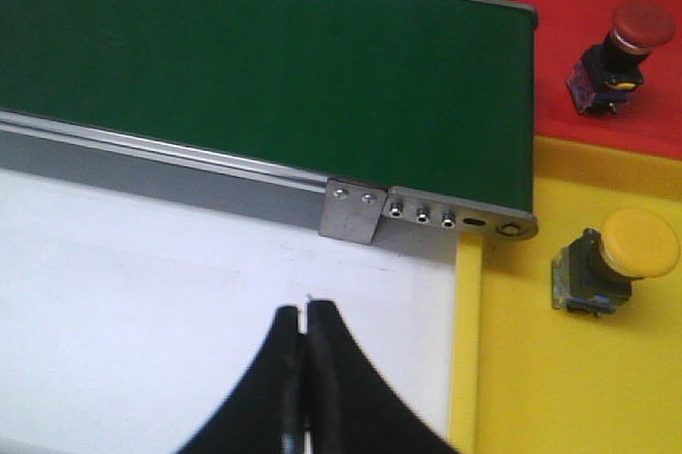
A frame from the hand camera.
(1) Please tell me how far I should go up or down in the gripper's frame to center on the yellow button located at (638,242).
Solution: Down: 57 millimetres
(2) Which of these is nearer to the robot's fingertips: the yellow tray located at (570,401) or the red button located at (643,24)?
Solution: The yellow tray
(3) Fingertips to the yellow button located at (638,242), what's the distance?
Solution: Roughly 243 millimetres
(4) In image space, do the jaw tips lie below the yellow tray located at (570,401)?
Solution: No
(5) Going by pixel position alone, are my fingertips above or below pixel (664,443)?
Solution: Above
